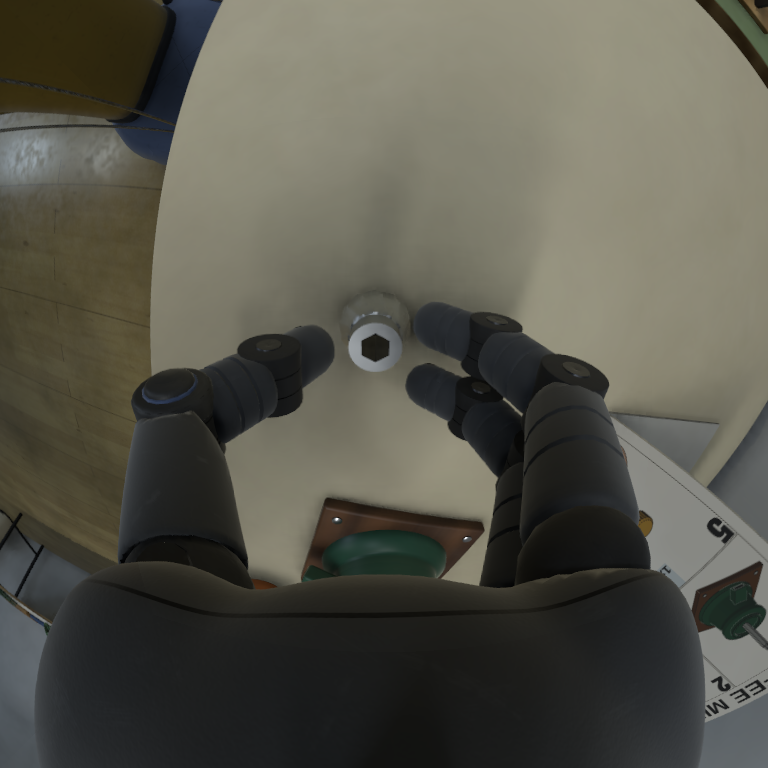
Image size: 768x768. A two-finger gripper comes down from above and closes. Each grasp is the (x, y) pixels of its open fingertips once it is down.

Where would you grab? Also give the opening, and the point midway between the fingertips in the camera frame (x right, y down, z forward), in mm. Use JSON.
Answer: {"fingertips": [[320, 323], [429, 322]], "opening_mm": 57, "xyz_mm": [-5, -32, 173]}

